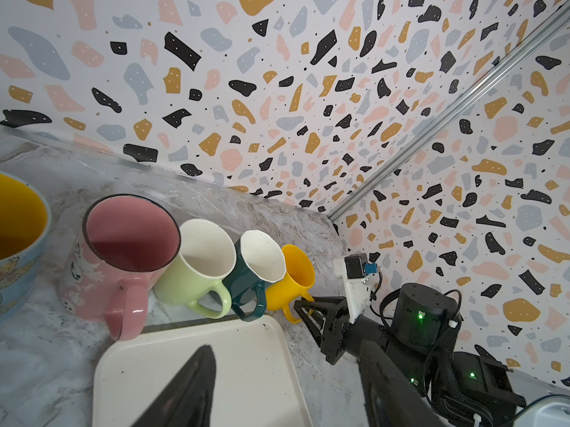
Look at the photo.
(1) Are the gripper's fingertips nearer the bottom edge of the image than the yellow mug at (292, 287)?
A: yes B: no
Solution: A
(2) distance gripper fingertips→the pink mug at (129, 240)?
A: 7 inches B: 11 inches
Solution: B
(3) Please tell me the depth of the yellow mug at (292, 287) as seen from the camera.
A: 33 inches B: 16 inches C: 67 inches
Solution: B
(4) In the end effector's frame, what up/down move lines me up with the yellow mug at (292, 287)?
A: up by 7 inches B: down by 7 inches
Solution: B
